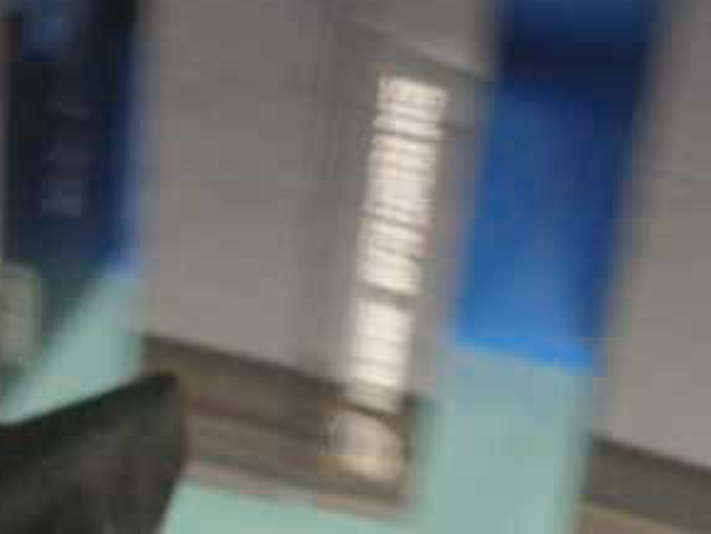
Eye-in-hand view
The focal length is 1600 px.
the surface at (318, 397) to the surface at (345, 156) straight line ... 1.8 in.
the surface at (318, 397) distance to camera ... 11.2 in.
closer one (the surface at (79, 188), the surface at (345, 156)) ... The surface at (345, 156).
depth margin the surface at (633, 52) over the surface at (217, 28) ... 3.2 in.
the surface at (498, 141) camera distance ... 14.0 in.
